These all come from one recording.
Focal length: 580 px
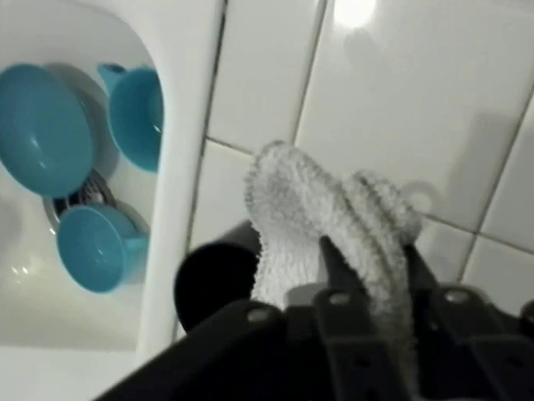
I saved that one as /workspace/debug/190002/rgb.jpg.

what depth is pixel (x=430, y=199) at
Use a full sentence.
Measured from the camera, pixel (x=430, y=199) is 314 millimeters away.
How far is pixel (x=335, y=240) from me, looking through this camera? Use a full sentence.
Pixel (x=335, y=240) appears at a camera distance of 159 millimeters.
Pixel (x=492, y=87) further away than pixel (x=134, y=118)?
Nope
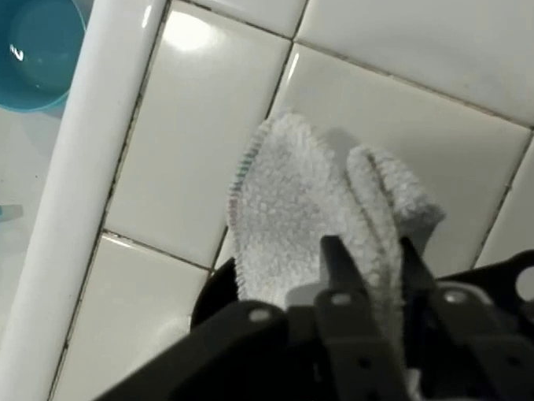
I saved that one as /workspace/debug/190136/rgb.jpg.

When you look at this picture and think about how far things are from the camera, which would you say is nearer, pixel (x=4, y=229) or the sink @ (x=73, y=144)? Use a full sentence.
Of pixel (x=4, y=229) and the sink @ (x=73, y=144), the camera is closer to the sink @ (x=73, y=144).
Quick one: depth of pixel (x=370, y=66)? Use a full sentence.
The camera sees pixel (x=370, y=66) at a depth of 253 millimeters.
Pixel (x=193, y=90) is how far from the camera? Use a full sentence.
The camera's distance to pixel (x=193, y=90) comes out to 261 millimeters.
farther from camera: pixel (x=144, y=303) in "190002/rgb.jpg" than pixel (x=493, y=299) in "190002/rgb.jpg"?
Yep
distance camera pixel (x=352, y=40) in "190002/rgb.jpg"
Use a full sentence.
Seen from the camera, pixel (x=352, y=40) in "190002/rgb.jpg" lies at a depth of 307 millimeters.
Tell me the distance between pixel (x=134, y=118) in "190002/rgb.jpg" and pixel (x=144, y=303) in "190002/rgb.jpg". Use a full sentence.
The straight-line distance between pixel (x=134, y=118) in "190002/rgb.jpg" and pixel (x=144, y=303) in "190002/rgb.jpg" is 217 millimeters.
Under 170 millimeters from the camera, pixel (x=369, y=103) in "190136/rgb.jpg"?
Nope
